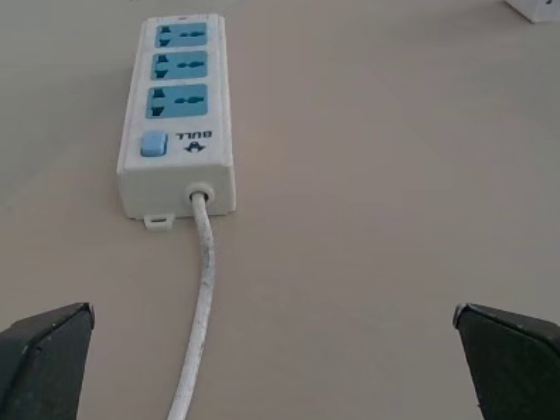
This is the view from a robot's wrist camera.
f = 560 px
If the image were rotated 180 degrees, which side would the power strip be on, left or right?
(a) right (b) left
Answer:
a
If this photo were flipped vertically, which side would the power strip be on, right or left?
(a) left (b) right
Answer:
a
